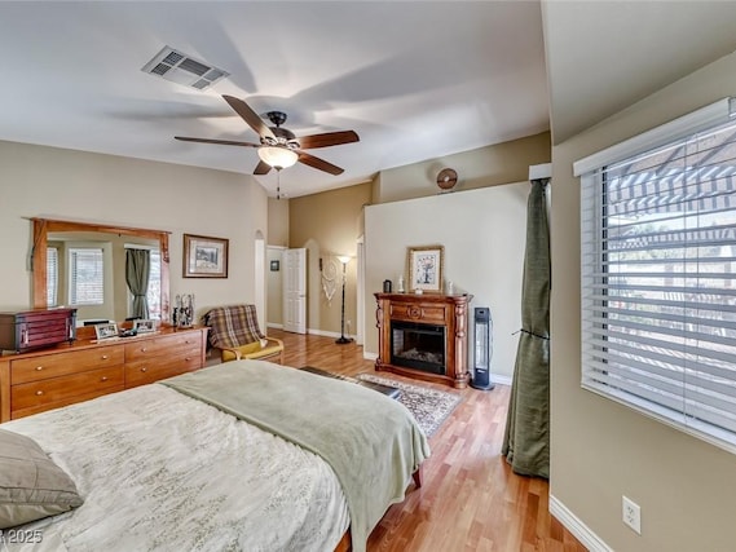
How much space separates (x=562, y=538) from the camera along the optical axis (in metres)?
1.54

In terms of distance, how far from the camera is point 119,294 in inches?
139

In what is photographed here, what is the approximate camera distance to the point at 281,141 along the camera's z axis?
2.56 meters

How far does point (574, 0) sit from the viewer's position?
962 mm

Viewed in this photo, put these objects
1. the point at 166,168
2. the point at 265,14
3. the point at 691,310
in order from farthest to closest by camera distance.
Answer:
the point at 166,168 → the point at 265,14 → the point at 691,310

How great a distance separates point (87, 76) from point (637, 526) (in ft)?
12.9

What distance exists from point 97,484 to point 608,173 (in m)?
2.51

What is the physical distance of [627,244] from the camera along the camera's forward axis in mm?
1356

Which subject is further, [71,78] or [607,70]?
[71,78]

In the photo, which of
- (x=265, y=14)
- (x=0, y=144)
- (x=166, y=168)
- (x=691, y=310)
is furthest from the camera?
(x=166, y=168)

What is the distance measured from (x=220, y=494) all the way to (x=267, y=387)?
934 millimetres

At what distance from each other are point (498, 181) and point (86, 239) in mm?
4761

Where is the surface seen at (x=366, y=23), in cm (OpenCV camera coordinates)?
(0, -146, 178)

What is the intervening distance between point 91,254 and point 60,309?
2.37ft

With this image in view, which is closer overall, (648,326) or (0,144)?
(648,326)

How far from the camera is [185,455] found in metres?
1.31

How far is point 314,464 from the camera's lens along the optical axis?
125 cm

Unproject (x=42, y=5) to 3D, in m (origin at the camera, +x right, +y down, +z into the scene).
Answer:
(-1.59, -1.33, 1.59)

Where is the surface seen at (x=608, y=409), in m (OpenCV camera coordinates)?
(1.15, 0.63, 1.40)

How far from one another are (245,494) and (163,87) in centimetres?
266

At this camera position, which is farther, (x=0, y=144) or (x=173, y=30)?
(x=0, y=144)

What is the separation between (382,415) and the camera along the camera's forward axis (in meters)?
1.68

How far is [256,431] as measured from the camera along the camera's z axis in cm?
150
